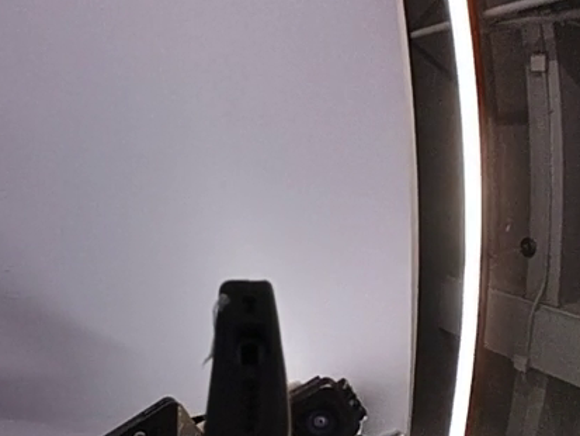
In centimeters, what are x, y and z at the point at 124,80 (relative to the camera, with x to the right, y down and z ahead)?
(-24.5, -20.6, 66.6)

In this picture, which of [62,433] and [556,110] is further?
[556,110]

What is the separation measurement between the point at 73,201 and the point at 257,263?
315 mm

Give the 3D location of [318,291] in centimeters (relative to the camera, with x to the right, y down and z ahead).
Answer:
(5.1, 13.2, 85.4)

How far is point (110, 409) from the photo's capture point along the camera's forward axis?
0.715 m

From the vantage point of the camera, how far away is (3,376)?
628mm

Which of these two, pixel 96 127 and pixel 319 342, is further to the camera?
pixel 319 342

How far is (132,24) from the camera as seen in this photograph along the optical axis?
2.166 ft

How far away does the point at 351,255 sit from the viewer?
2.876ft

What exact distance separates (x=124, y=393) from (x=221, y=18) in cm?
63.2

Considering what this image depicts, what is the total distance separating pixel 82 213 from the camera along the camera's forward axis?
0.661 meters

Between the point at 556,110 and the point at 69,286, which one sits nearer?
the point at 69,286

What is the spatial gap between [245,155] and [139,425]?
59.2 cm

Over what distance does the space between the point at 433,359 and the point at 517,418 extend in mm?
681

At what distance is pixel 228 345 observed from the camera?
89 millimetres

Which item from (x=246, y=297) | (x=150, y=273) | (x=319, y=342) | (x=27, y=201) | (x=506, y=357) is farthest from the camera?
(x=506, y=357)

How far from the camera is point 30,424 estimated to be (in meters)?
0.656

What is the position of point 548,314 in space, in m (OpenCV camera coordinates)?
(1.326, 0.483, 2.184)

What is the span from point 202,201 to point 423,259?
2.380 meters

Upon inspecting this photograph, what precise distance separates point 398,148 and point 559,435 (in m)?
2.511

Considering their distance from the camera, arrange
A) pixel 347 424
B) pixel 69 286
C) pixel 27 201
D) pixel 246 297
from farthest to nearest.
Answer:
1. pixel 69 286
2. pixel 27 201
3. pixel 347 424
4. pixel 246 297

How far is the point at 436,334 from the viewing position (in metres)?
2.894

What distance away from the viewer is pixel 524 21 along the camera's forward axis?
2089 mm
